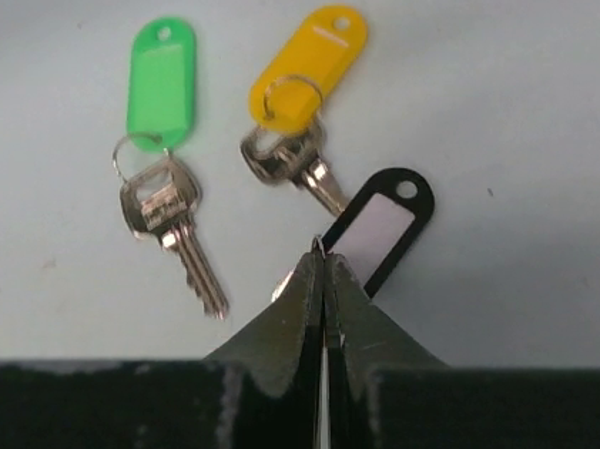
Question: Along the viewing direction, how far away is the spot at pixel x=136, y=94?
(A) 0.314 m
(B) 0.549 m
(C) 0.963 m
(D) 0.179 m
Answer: (D) 0.179 m

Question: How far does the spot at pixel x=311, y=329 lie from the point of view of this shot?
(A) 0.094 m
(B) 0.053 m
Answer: (A) 0.094 m

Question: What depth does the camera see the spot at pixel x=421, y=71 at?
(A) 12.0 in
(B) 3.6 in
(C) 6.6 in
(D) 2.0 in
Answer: (C) 6.6 in

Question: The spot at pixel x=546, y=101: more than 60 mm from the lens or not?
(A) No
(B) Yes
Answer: (B) Yes

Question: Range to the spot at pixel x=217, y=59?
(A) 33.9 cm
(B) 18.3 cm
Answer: (B) 18.3 cm

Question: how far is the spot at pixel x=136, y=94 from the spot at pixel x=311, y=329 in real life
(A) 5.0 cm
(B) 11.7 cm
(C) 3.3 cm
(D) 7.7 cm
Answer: (B) 11.7 cm

